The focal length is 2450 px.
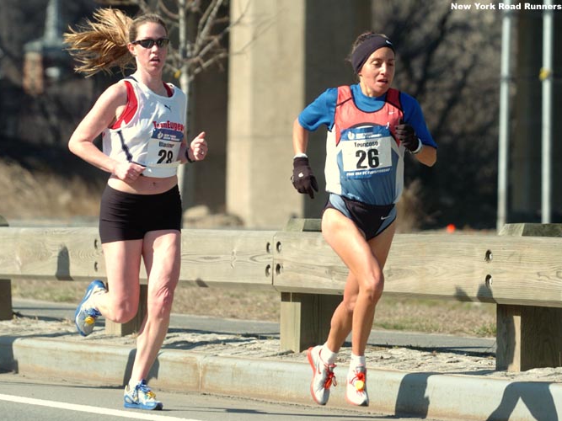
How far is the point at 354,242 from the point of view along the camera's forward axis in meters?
12.8

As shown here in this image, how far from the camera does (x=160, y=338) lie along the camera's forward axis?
1348 cm

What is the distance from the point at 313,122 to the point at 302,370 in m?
1.68

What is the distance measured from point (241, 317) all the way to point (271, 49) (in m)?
28.9

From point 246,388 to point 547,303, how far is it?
6.84 ft

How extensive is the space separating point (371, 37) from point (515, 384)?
2027 mm

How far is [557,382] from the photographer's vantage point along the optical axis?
41.8 ft

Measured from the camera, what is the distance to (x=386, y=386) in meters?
13.3

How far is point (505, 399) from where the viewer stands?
12491 mm

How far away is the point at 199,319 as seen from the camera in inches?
861

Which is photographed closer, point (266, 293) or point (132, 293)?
point (132, 293)

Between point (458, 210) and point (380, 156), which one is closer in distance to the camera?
point (380, 156)

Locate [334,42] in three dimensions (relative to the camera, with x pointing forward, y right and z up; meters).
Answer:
(51.09, 1.13, 3.51)

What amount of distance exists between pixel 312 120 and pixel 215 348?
11.3ft

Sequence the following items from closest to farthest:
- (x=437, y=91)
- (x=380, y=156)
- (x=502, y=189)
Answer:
(x=380, y=156)
(x=502, y=189)
(x=437, y=91)

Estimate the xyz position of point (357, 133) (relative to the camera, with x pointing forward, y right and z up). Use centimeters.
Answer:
(1276, 40, 40)

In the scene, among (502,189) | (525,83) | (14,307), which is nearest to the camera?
(14,307)

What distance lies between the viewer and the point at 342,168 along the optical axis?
12882mm

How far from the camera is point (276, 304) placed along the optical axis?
2536cm

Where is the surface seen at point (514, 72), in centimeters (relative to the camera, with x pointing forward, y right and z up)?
(7174, 685, 404)

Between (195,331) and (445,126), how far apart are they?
2342 inches

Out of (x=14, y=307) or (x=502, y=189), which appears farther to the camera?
(x=502, y=189)

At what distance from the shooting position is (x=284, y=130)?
170 feet
